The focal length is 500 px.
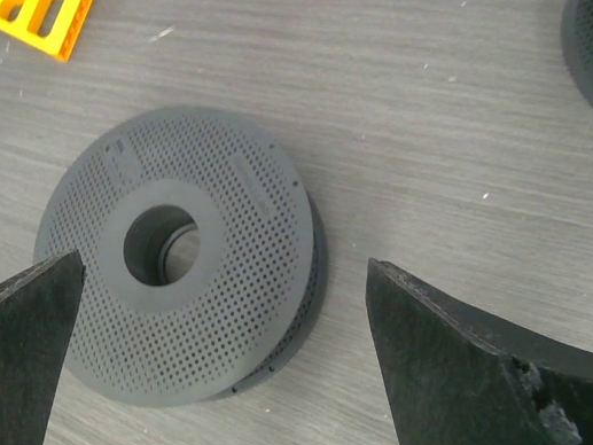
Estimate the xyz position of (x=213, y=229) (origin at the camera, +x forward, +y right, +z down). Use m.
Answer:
(0.309, -0.053, 0.005)

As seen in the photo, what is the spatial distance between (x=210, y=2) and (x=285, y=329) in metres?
0.314

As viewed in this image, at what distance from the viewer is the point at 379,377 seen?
330 mm

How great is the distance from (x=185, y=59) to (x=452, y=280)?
11.29 inches

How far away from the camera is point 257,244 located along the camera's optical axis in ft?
0.985

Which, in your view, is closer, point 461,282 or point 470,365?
point 470,365

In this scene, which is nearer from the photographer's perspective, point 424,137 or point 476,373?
point 476,373

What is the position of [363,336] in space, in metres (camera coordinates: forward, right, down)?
(0.339, 0.043, 0.075)

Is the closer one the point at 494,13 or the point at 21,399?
the point at 21,399

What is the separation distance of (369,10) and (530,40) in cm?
11.9

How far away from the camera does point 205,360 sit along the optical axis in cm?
28.7

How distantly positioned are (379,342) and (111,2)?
462 millimetres

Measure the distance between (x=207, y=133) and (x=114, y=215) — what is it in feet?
0.277

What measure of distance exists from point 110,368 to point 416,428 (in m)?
0.234

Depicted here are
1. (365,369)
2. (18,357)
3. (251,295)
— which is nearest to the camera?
(18,357)

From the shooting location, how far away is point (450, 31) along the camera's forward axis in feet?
1.262

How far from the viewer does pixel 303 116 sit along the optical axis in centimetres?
39.1

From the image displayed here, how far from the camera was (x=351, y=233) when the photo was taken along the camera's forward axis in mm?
359

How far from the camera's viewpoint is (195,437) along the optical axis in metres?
0.342

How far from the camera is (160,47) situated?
1.445 feet

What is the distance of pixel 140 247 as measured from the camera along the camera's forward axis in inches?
13.37

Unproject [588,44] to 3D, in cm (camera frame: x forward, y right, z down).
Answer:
(36.1, 19.7, -12.2)

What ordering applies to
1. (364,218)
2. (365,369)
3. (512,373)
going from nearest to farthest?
(512,373) < (365,369) < (364,218)
